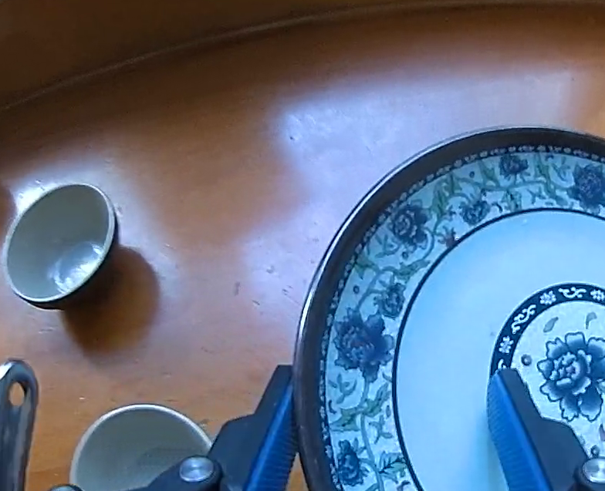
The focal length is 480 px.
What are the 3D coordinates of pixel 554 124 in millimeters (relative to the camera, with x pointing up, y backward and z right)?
(70, -235, 139)

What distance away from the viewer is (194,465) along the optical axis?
0.258 ft

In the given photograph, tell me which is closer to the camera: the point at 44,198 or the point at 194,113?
the point at 44,198

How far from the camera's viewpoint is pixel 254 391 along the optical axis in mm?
176

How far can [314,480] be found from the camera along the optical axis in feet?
0.31

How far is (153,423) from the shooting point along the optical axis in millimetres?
144

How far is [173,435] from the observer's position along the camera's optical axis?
14.5 centimetres

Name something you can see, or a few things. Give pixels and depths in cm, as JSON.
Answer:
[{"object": "large blue-and-white floral plate", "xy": [568, 287], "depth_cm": 12.1}, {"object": "white bowl", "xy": [136, 452], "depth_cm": 14.6}]

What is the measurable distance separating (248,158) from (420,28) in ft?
0.48

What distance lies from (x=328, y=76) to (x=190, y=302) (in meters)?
0.15

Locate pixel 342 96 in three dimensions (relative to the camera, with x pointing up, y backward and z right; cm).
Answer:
(8.0, -24.8, 1.9)

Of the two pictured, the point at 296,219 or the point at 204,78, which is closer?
the point at 296,219

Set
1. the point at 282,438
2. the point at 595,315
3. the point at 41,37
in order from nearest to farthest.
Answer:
the point at 282,438, the point at 595,315, the point at 41,37

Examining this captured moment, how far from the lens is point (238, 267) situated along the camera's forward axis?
0.663 feet

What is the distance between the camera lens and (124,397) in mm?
177

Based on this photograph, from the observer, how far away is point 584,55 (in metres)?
0.27

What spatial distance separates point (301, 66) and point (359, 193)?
0.313 feet

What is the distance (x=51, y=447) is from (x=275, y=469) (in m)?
0.14
